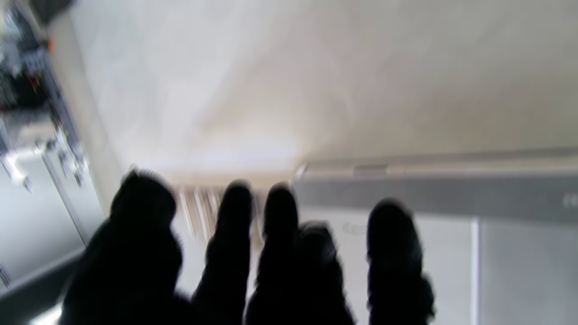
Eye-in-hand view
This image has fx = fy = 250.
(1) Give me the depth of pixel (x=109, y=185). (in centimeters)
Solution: I'd say 55.9 cm.
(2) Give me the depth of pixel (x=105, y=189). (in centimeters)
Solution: I'd say 57.2 cm.
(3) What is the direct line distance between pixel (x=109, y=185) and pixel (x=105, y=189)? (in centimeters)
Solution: Estimated: 2.6 cm.
